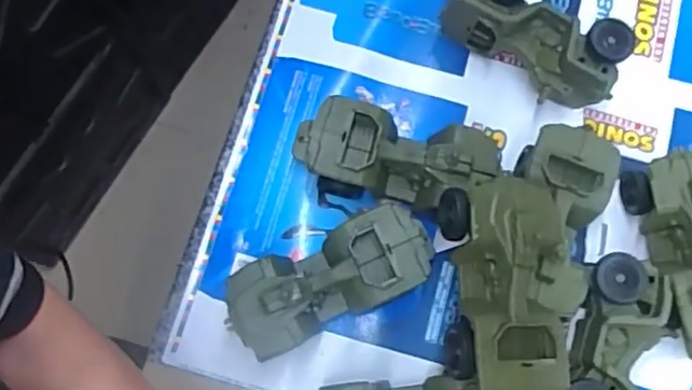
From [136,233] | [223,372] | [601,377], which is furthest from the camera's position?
[136,233]

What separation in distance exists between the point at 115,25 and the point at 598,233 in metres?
0.822

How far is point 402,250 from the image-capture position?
55.9 cm

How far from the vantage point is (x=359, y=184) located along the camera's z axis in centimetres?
57.8

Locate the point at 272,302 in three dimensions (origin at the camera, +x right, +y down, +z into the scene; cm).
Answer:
(-6.2, 8.9, 53.6)

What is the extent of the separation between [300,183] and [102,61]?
57.7 centimetres

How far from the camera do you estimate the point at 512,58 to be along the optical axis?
67.7 centimetres

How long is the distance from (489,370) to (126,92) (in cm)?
93.8

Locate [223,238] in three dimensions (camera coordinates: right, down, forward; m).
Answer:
(-0.118, 0.042, 0.620)

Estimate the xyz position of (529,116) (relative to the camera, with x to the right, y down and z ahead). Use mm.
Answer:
(188, -80, 657)

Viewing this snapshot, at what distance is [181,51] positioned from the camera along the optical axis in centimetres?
128.6

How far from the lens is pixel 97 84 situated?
109.1 cm

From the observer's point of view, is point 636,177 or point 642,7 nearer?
point 636,177

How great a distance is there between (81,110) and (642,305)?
908 millimetres

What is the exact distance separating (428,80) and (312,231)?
0.654 feet

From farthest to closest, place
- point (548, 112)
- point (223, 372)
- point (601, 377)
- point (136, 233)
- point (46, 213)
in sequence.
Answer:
point (136, 233)
point (46, 213)
point (548, 112)
point (223, 372)
point (601, 377)

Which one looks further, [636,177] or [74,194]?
[74,194]

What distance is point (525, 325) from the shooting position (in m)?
0.494

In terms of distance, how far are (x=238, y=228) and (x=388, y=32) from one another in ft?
0.857

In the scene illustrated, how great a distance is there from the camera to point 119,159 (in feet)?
4.420

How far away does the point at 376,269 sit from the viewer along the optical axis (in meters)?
0.577

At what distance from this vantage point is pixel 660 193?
1.923 feet

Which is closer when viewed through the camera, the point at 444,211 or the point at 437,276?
the point at 444,211
